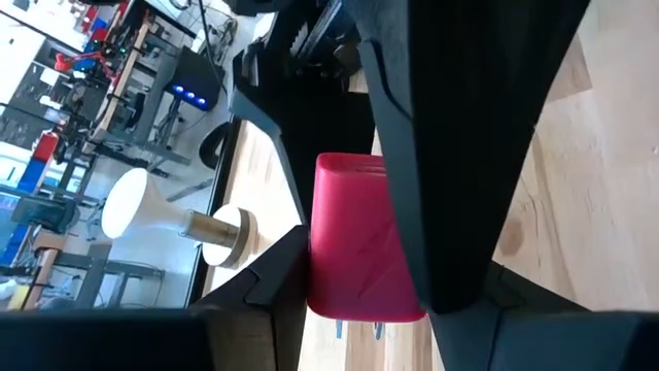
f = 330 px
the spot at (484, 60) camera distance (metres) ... 0.05
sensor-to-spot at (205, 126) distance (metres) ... 3.45
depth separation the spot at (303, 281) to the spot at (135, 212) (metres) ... 0.30
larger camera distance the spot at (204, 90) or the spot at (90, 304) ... spot at (204, 90)
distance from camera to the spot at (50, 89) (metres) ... 3.31
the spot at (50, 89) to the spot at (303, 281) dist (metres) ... 4.39
